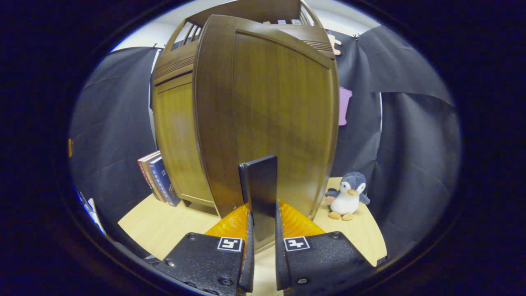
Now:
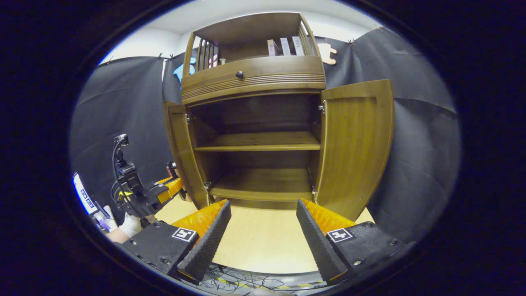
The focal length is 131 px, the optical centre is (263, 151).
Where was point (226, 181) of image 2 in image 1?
hidden
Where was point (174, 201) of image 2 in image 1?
[148, 200]
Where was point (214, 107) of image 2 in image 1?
hidden
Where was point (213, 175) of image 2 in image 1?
hidden
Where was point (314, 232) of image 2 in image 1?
on the gripper
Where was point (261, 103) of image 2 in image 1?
hidden
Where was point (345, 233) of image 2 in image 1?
on the gripper
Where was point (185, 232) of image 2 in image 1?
on the gripper
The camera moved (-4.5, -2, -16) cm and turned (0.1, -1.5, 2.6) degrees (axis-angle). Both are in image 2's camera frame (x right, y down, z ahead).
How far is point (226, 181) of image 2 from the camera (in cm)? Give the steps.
Match in image 1: hidden, so can't triangulate
Depth ~ 75.3 cm
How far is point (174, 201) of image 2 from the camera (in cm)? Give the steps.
Match in image 1: (148, 200)
Lens distortion: too large to triangulate
Depth ~ 67.6 cm
